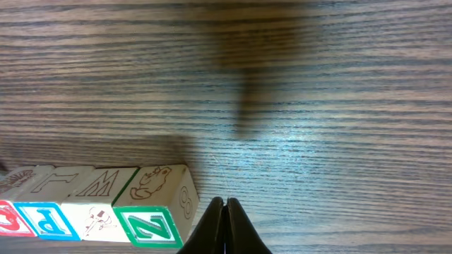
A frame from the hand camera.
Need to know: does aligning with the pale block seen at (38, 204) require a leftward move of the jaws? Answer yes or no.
yes
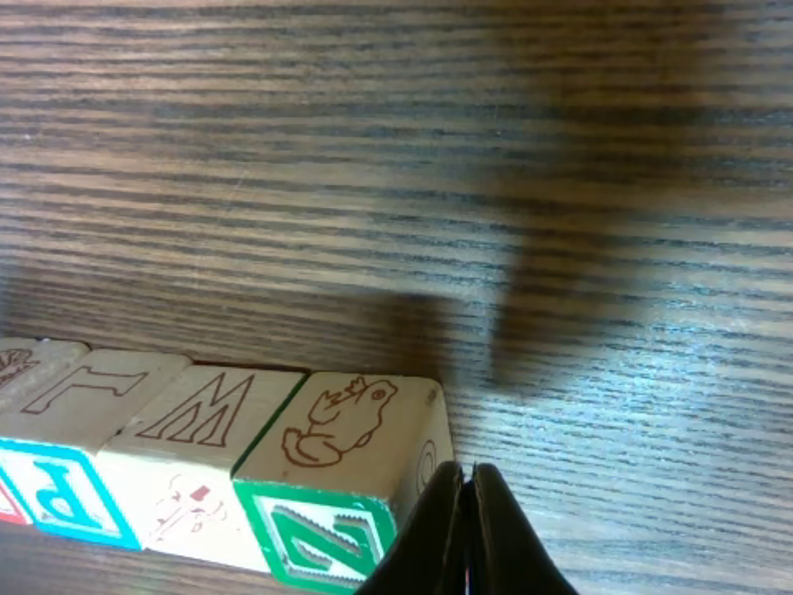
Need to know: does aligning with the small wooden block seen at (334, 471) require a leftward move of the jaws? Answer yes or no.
yes
